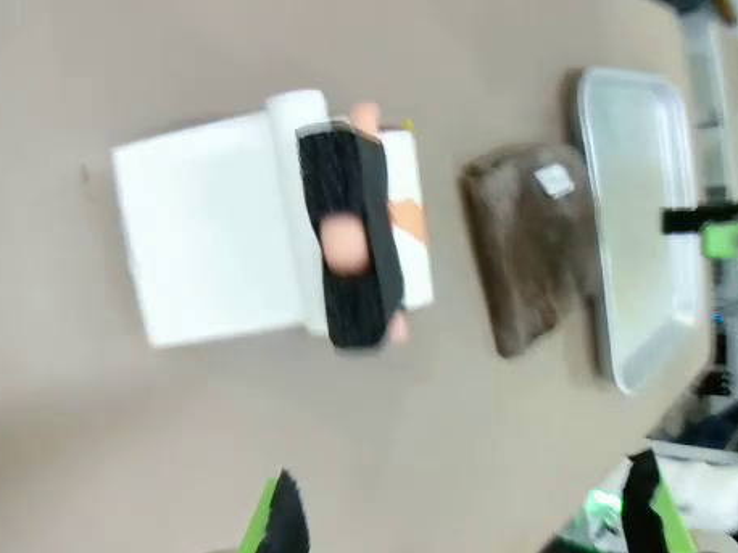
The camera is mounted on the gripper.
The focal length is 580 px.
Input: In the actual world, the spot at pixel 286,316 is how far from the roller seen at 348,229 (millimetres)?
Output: about 99 mm
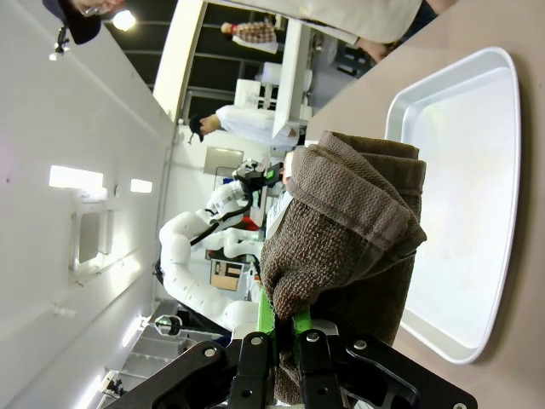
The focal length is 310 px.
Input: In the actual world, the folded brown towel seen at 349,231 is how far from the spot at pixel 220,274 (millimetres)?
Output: about 3497 mm
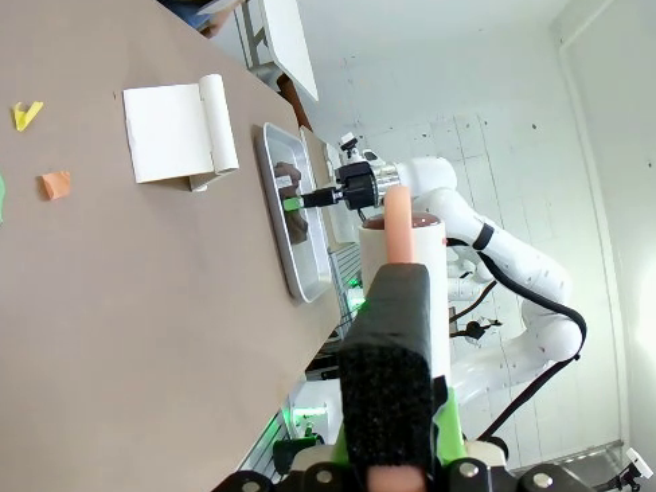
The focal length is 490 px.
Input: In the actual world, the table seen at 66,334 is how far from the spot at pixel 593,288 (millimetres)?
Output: about 4062 mm
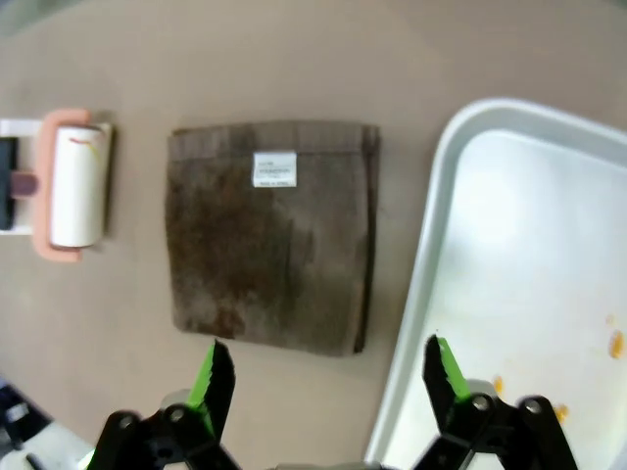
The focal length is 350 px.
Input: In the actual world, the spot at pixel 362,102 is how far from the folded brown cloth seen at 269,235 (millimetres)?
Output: about 113 mm
